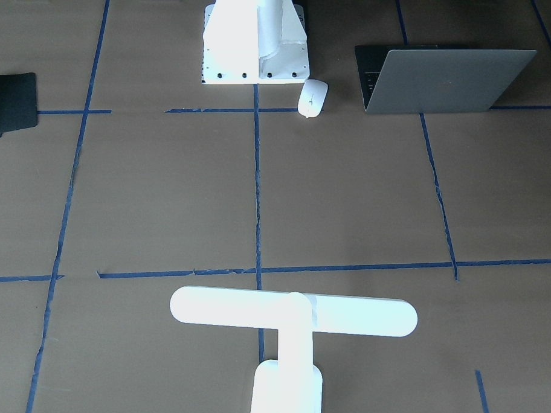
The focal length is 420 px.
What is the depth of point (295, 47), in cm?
106.6
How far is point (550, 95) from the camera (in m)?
1.06
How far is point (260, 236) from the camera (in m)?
0.87
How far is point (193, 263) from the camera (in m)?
0.84
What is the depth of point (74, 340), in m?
0.77
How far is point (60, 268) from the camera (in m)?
0.82
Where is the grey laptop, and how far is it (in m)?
(399, 78), 0.877 m
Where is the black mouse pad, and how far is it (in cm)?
(5, 102), 97.5 cm
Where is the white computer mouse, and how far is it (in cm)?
(312, 96), 99.2 cm
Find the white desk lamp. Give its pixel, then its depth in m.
(287, 392), 0.423 m
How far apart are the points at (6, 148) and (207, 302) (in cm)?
74.7
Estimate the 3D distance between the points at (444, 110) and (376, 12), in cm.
36.3
